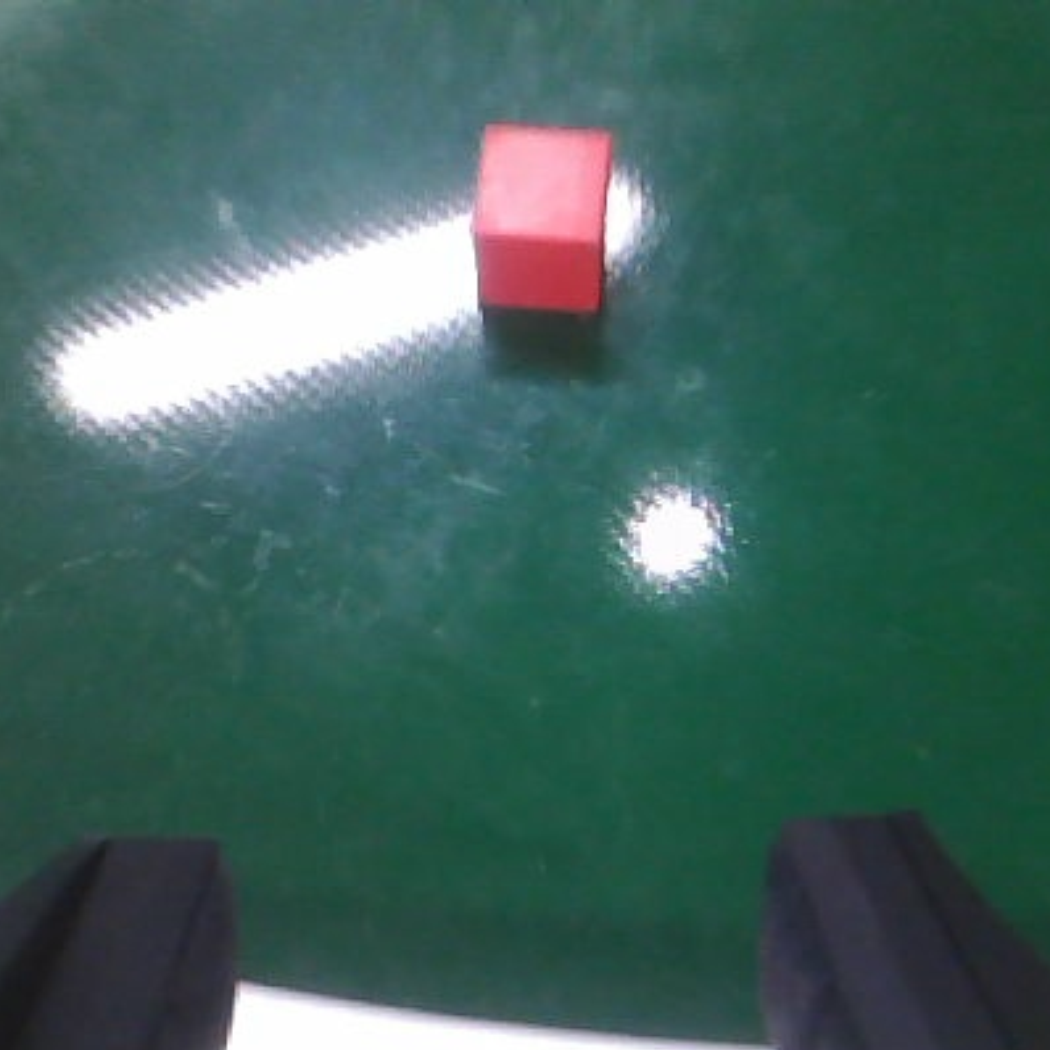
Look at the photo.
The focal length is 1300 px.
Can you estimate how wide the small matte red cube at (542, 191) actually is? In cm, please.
3.3 cm

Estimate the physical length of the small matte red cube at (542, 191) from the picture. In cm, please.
4.7 cm

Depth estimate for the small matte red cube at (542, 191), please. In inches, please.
13.6 in

